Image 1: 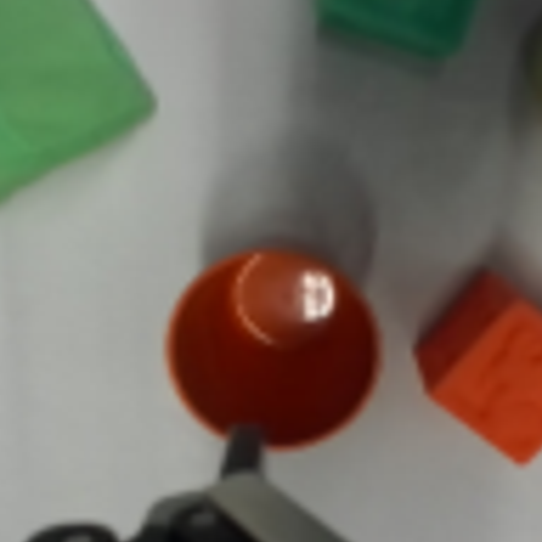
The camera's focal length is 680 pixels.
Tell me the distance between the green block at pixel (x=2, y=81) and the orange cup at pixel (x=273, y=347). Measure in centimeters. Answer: I get 16.0 cm.
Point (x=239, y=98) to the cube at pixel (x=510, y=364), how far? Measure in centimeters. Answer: Just about 16.5 cm.
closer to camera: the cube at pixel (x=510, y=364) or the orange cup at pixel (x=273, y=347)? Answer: The nearer one is the cube.
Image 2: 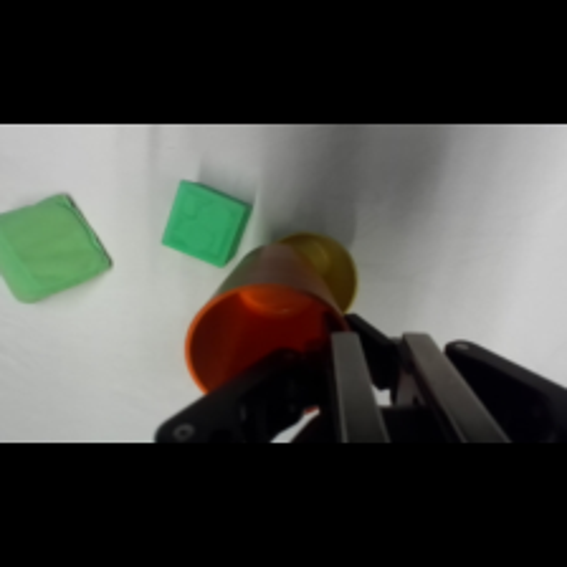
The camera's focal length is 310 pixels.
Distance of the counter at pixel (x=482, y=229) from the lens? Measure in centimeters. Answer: The camera is 29.5 cm from the counter at pixel (x=482, y=229).
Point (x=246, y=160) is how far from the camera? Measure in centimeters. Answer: Looks like 28.6 cm.
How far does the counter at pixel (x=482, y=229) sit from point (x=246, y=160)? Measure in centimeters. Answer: About 23.5 cm.
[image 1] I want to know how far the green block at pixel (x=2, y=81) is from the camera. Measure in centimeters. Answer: Roughly 28.2 cm.
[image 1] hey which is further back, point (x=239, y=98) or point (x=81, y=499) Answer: The farther one is point (x=81, y=499).
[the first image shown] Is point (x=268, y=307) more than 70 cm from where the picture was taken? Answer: No.
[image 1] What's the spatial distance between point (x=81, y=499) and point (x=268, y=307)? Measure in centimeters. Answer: 14.9 cm
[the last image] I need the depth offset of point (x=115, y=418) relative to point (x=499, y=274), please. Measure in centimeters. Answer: Depth difference is 5.4 cm.
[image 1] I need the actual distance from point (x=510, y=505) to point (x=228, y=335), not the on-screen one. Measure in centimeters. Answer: 17.6 cm
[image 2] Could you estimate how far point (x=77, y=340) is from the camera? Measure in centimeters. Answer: I'd estimate 33.6 cm.
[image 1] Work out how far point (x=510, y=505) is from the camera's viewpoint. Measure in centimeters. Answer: About 34.4 cm.
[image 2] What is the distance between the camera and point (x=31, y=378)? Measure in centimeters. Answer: Depth: 35.0 cm.
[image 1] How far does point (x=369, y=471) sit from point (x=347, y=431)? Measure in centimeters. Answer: It comes to 2.6 cm.
